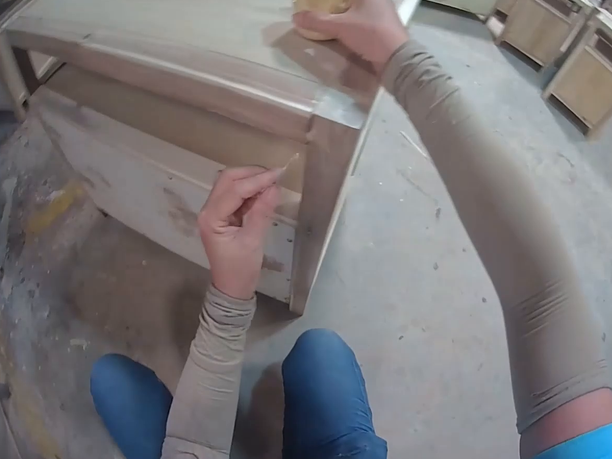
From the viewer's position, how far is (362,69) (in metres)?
0.270

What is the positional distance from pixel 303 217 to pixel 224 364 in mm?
191

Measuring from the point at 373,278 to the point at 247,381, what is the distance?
48.4cm

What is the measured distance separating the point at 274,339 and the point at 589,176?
184.8cm

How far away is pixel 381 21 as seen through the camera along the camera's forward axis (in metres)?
0.219

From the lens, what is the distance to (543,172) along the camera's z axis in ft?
3.882

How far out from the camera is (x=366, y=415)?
521mm

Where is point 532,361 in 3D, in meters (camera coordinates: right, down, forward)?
(0.150, 0.101, 0.170)

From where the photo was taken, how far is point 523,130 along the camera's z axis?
1312mm

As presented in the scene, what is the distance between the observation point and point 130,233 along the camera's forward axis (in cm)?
97.0

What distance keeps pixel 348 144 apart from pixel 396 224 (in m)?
0.847

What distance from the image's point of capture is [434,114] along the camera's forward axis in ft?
0.701

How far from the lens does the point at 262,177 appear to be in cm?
26.0

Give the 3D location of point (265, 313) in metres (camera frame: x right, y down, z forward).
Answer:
(-0.111, 0.216, 0.808)

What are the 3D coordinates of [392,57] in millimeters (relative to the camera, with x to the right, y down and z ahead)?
(63, -133, 216)

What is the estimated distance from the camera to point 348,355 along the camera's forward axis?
0.593m
